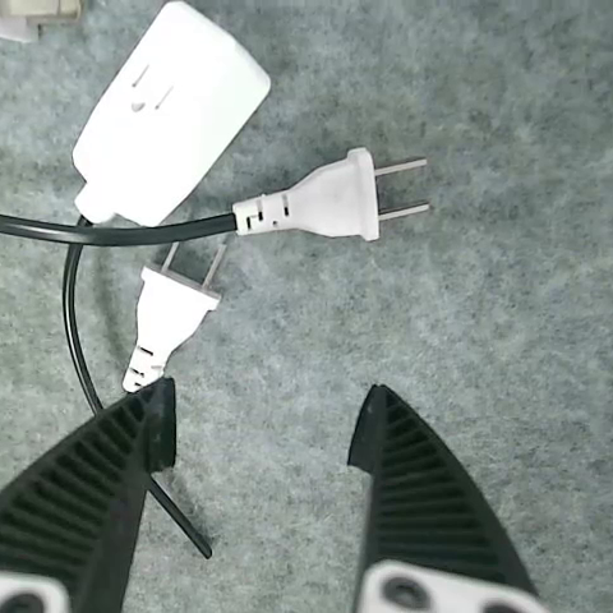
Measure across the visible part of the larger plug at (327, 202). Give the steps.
True span ≈ 2.0 cm
Edges: (326, 236), (330, 163)
Apparent span = √((330 - 326)² + (236 - 163)²) = 73 px
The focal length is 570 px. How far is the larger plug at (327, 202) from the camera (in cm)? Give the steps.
Distance = focal length · true span / apparent span = 570 · 2.0 / 73 = 15.6 cm
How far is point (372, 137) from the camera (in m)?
0.163
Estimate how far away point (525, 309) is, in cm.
17.3
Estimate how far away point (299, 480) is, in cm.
19.4
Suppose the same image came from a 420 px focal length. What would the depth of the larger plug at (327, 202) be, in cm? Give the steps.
Distance = focal length · true span / apparent span = 420 · 2.0 / 73 = 11.5 cm
